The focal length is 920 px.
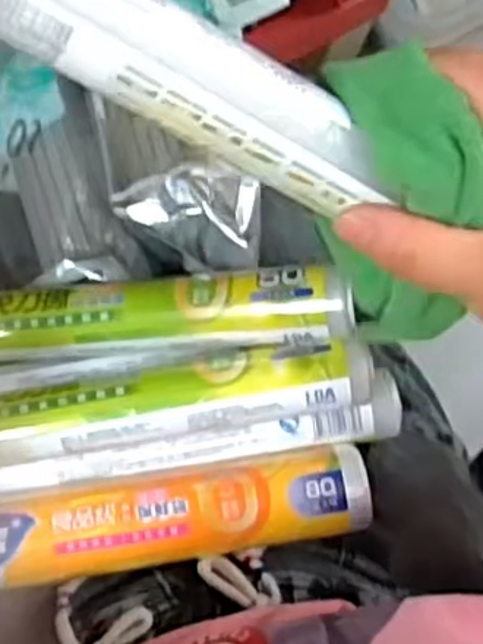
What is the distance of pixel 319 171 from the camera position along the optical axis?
12.56 inches

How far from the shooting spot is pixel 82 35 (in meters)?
0.278

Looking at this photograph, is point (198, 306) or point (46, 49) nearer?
point (46, 49)

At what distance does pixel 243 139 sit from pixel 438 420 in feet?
0.932

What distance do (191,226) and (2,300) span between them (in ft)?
0.348

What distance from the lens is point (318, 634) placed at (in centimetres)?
32.2

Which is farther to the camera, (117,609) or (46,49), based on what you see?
(117,609)

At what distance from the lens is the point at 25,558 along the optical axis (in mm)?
438

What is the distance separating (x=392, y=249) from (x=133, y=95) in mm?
104

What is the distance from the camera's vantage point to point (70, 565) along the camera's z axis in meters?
0.441

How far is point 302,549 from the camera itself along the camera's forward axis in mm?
478

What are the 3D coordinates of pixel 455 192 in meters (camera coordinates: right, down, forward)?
(0.073, -0.044, 0.318)

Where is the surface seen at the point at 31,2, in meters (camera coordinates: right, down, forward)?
(-0.061, -0.093, 0.269)

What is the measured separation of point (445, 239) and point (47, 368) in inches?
9.57

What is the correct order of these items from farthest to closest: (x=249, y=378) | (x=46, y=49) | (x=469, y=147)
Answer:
(x=249, y=378)
(x=469, y=147)
(x=46, y=49)

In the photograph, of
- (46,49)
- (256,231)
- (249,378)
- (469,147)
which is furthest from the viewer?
(256,231)

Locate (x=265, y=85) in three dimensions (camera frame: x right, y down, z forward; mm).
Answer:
(8, -77, 304)

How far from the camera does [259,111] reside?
303 millimetres

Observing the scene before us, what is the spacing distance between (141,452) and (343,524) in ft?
0.361

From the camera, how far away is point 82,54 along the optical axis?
0.281 metres

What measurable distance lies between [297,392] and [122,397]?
8.6 centimetres

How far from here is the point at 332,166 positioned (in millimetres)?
318

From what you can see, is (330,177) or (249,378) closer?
(330,177)
